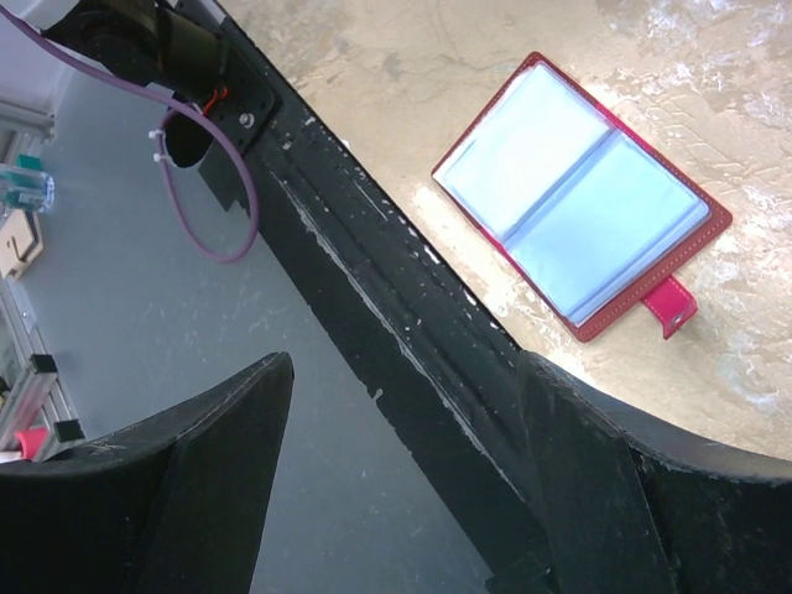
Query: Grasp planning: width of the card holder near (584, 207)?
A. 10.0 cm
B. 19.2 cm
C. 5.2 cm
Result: A
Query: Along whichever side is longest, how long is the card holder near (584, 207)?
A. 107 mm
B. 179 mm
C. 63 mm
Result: B
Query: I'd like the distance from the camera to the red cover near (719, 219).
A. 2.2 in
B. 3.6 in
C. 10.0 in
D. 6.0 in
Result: C
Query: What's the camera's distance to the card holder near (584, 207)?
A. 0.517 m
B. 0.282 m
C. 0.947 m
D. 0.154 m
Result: B
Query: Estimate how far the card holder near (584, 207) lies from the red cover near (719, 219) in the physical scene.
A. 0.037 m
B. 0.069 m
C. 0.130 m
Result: B
